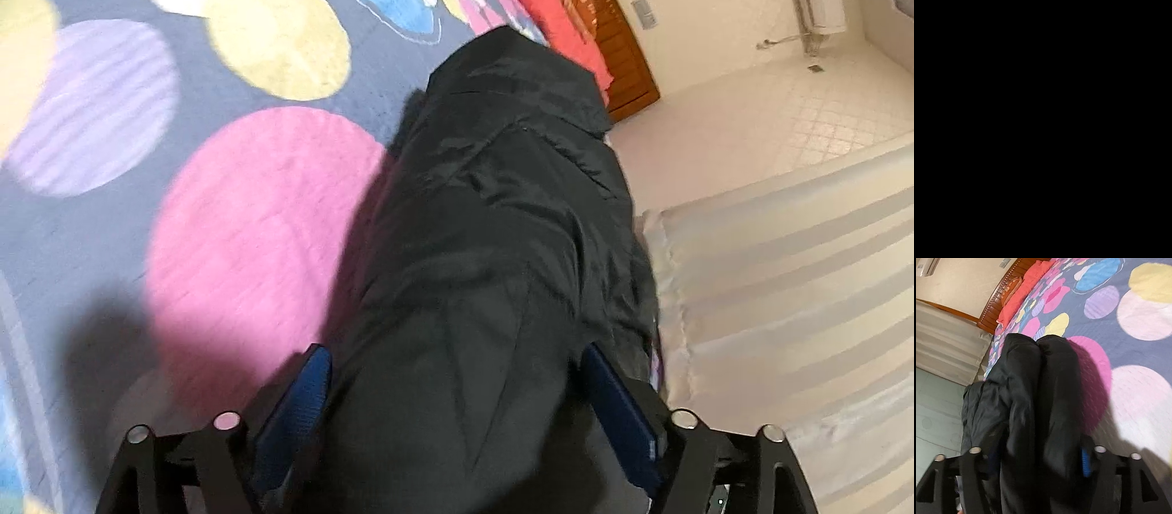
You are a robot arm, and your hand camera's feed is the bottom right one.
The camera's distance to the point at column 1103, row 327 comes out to 5.6 inches.
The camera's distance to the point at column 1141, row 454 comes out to 2.7 inches.
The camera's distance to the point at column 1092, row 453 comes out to 2.8 inches.
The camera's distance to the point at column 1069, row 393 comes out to 4.4 inches.
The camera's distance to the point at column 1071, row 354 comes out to 5.7 inches.
